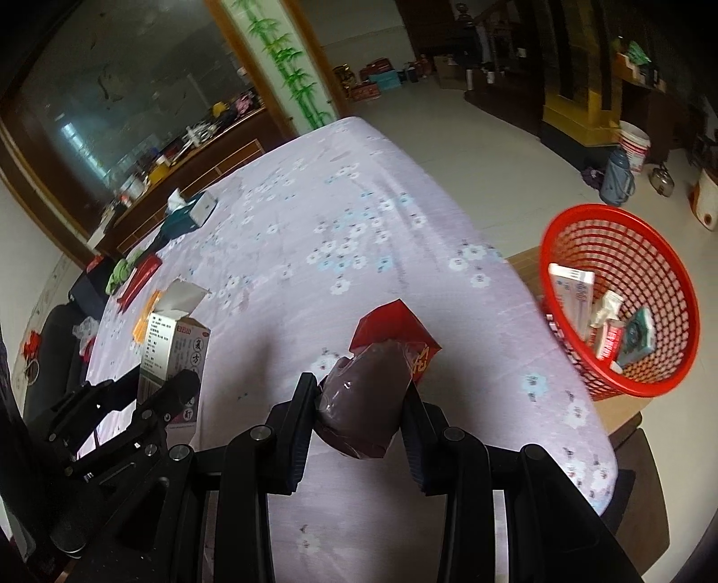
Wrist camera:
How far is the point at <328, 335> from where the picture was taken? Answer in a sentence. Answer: The camera's distance to the point at <328, 335> comes out to 269 mm.
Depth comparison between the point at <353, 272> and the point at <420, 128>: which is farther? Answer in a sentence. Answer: Checking the point at <353, 272> against the point at <420, 128>, the farther from the camera turns out to be the point at <420, 128>.
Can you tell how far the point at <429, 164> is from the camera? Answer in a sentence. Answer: The point at <429, 164> is at a depth of 1672 mm.
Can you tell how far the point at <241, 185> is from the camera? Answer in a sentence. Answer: The scene depth at the point at <241, 185> is 592 mm.
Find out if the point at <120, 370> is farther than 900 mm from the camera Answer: no
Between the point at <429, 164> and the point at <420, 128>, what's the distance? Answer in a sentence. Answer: In the real scene, the point at <429, 164> and the point at <420, 128> are separated by 738 mm, point to point.
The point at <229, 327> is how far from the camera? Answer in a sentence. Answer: The image puts the point at <229, 327> at a depth of 331 mm.
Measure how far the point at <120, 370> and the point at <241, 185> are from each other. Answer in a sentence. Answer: Going straight from the point at <120, 370> to the point at <241, 185> covers 506 mm.
